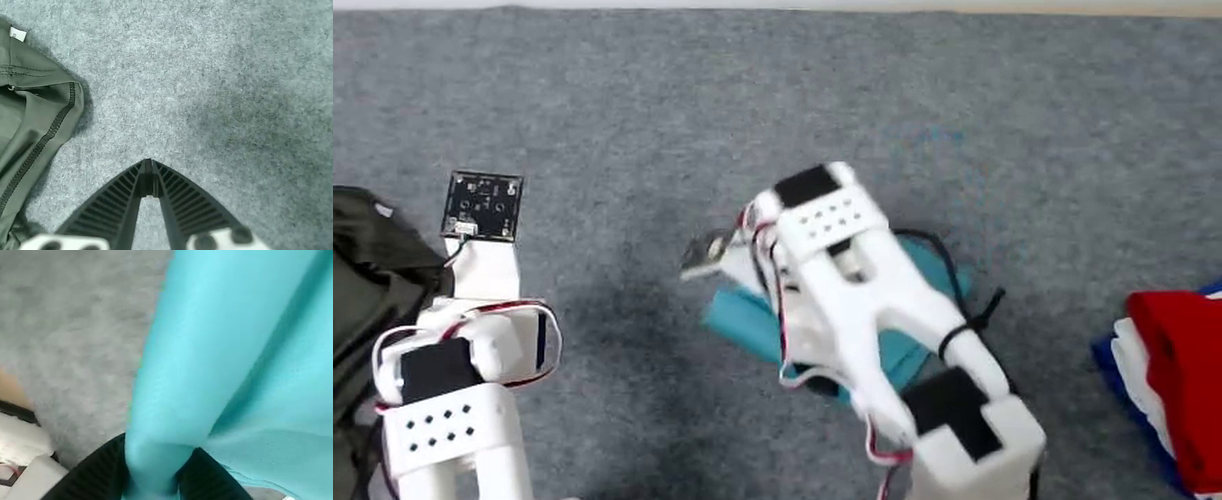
**Say the depth of the spot at <329, 286>. I need it in cm.**
10.0 cm.

**How much more distant than the spot at <105, 473> is the spot at <50, 351>? I need it in cm.**
6.9 cm.

**If I drew a straight line from the spot at <69, 252> to the spot at <105, 473>, how long would it be? I need it in cm.**
9.2 cm.

**distance camera the spot at <69, 252>
I need it in cm.**
13.2 cm.

